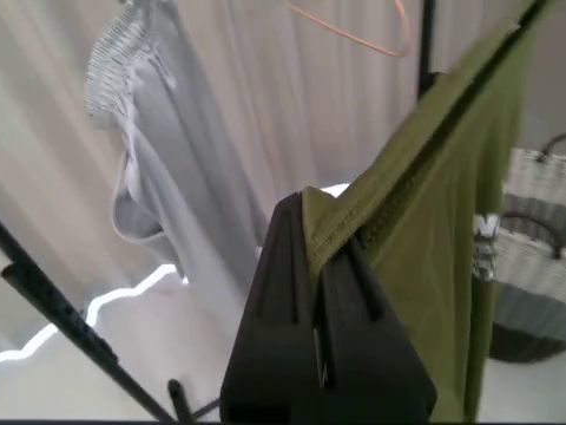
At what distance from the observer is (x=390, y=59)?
1.409m

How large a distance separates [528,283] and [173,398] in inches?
36.35

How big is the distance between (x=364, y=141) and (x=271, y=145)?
0.434 meters

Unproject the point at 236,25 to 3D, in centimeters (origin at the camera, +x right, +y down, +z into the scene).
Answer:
(-13.4, -53.6, 109.1)

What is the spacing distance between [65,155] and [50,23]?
0.342 meters

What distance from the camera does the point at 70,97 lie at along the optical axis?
99.2 cm

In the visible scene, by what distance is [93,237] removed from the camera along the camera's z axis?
122.3 cm

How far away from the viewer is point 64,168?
42.29 inches

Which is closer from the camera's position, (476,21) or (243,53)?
(243,53)

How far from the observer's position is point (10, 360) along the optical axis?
125.9cm

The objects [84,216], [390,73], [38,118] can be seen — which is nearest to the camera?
[38,118]

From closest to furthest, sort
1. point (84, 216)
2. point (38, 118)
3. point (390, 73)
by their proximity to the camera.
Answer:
point (38, 118), point (84, 216), point (390, 73)

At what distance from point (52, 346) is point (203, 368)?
0.571 m

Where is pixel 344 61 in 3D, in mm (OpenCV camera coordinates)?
(211, -518, 1324)

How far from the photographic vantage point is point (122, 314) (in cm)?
134.0

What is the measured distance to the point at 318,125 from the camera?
1.415 meters

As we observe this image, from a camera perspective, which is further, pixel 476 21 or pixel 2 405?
pixel 476 21

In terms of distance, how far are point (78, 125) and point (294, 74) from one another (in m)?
0.663

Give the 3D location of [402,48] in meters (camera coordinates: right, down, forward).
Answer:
(0.434, -0.596, 1.407)

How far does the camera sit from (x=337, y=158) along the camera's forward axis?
5.060 feet

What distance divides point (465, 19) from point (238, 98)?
3.134ft

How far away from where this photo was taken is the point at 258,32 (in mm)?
1133
